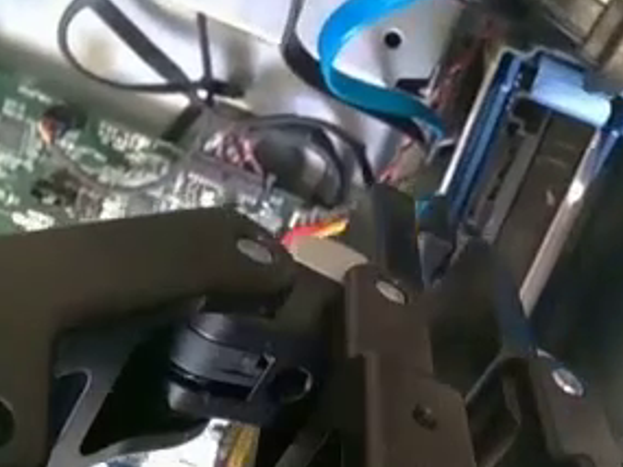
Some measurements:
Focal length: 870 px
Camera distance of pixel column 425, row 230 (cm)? 15.5 cm
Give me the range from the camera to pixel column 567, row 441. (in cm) 10.2 cm
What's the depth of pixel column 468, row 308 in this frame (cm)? 13.7 cm
